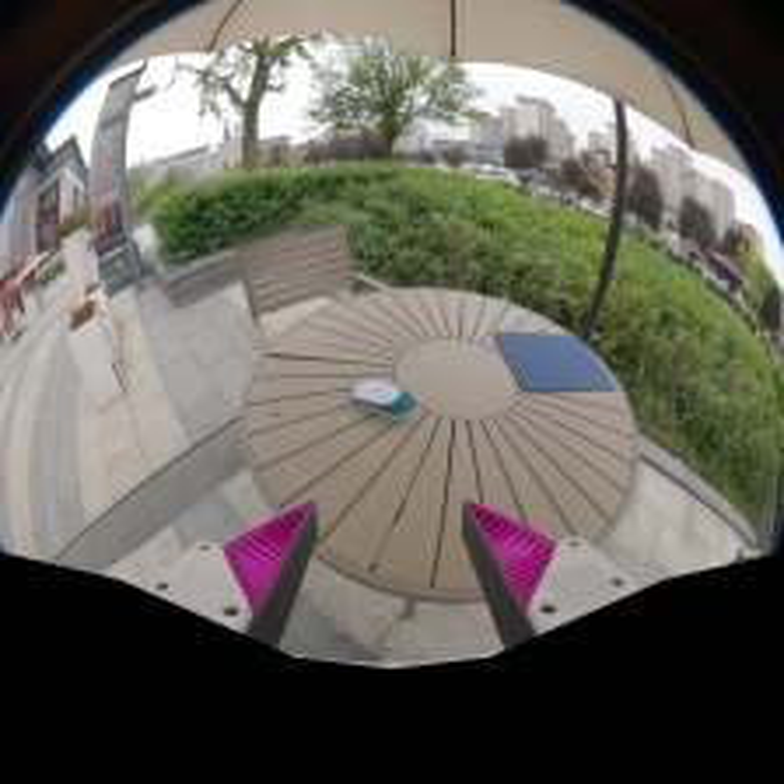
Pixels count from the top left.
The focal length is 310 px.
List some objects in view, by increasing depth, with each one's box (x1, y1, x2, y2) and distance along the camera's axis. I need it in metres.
1. white and teal mouse: [354, 382, 416, 420], 0.470 m
2. blue mouse pad: [494, 332, 616, 392], 0.600 m
3. wooden slatted chair: [238, 228, 388, 354], 1.080 m

